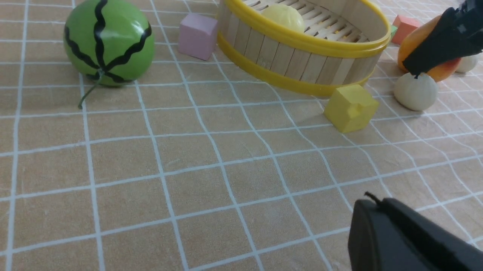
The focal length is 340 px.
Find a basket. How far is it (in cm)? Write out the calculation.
Pixel: (317, 60)
Endpoints: (220, 47), (385, 47)
Size in pixels = 385 - 220 = 165 px
Actual size ≈ 18.6 cm
Depth = focal length * actual size / size in pixels = 340 * 18.6 / 165 = 38.3 cm
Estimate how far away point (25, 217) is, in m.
0.207
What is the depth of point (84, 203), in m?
0.223
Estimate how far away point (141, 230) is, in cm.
22.0
